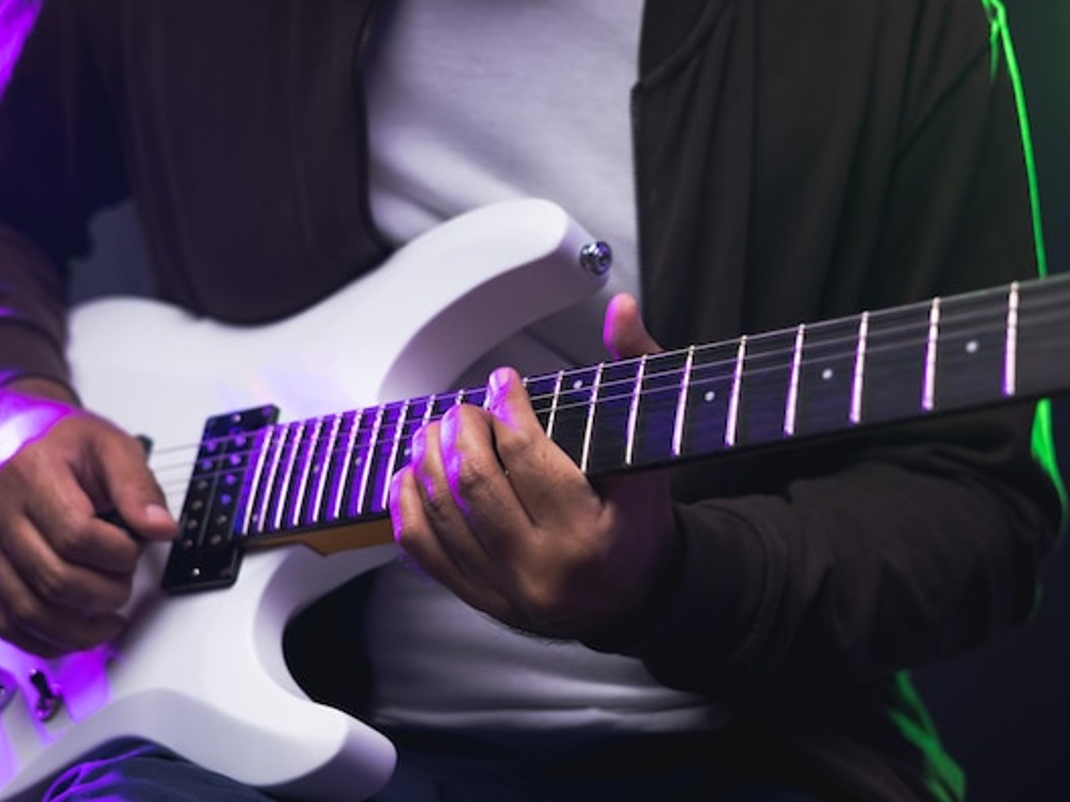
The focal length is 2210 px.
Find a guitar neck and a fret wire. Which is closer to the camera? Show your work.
Guitar neck: at (662, 405), depth ≈ 105.4 cm
Fret wire: at (1012, 344), depth ≈ 94.7 cm
Compare the depths: 94.7 < 105.4
Closer to the camera: fret wire
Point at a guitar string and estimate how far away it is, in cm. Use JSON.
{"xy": [721, 366], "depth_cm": 104.4}
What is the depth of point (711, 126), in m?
1.290
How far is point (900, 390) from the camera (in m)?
0.973
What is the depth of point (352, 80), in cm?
139.2
